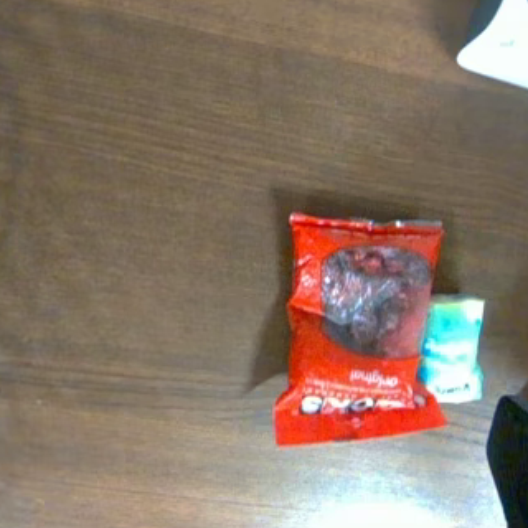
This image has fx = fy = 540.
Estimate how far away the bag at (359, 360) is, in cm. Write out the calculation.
Real size ≈ 15.0 cm
Opposite edges: (359, 221), (359, 438)
Size in the image = 438 - 221 = 217 px
Distance = focal length × real size / size in the image = 540 × 15.0 / 217 = 37.3 cm
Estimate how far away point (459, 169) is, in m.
0.405
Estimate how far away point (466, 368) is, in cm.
37.9
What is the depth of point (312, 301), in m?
0.377
